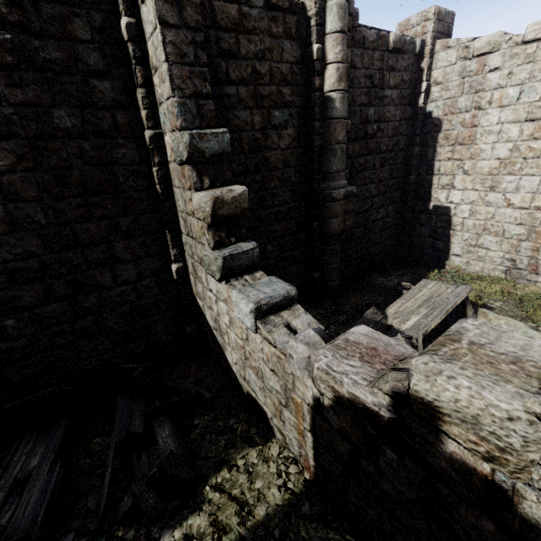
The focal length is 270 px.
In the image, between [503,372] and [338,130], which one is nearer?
[503,372]

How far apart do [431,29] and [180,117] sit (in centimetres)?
940

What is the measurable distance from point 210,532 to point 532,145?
37.4ft

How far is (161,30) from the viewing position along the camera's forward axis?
160 inches

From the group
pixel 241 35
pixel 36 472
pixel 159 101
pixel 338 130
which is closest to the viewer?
pixel 36 472

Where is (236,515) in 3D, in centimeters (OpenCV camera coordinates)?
(-44, 315, 348)

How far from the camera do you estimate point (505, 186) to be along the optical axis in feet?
27.3

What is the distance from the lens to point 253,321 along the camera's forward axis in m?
3.83

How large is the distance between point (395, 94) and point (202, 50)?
7.19 m

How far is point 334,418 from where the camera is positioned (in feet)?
9.43

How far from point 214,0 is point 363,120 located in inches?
203

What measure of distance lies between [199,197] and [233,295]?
1.70 m

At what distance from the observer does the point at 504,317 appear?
6156 mm

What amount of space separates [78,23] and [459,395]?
22.7 ft

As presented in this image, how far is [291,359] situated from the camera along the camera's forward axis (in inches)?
128

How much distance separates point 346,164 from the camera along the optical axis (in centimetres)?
817

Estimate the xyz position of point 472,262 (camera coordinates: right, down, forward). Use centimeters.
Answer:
(723, -29, 966)

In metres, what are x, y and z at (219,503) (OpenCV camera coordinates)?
(-0.69, 3.13, 3.63)

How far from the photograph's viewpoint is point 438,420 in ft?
5.91

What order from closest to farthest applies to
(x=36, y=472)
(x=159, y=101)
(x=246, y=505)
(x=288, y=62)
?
1. (x=246, y=505)
2. (x=36, y=472)
3. (x=159, y=101)
4. (x=288, y=62)

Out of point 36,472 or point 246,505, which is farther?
point 36,472

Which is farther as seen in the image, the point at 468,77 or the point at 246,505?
the point at 468,77

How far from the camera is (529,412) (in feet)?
4.59
